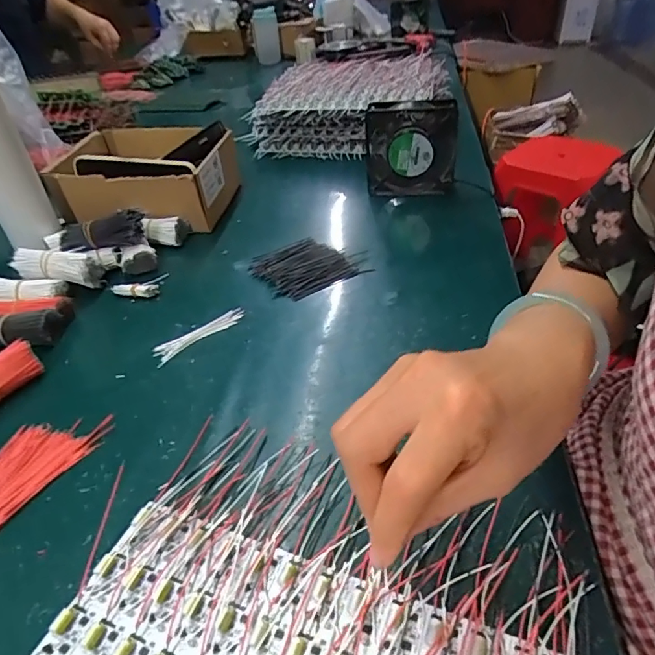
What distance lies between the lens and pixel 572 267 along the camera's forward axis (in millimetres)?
358

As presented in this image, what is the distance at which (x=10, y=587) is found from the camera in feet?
1.03

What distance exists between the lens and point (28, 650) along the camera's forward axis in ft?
0.93

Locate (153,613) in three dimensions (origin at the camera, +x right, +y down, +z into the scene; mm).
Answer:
(-102, 168, 292)

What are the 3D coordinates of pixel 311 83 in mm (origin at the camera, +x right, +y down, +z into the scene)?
(-29, -444, 893)

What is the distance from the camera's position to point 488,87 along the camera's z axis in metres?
1.77

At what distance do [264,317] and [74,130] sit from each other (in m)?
0.66

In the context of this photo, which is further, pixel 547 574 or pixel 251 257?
pixel 251 257

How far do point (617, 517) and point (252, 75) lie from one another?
1.52 m

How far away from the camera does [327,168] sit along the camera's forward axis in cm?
80.5

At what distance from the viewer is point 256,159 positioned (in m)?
0.87

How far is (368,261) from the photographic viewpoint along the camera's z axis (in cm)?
57.3

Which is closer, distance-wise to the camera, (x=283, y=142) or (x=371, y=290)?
(x=371, y=290)

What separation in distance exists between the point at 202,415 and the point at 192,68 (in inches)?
54.60

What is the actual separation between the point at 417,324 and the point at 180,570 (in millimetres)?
293

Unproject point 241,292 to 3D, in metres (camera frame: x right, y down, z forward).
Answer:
(-0.095, -0.038, 0.546)

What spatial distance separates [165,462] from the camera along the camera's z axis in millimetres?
383

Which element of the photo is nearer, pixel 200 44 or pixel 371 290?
pixel 371 290

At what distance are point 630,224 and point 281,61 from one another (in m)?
1.45

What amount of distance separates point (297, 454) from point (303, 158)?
60.6 cm

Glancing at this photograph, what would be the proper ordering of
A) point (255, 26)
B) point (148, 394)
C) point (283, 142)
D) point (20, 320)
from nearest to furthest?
point (148, 394)
point (20, 320)
point (283, 142)
point (255, 26)

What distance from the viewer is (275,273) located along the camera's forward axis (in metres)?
0.56

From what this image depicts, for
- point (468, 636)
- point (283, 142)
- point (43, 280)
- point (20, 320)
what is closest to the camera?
point (468, 636)
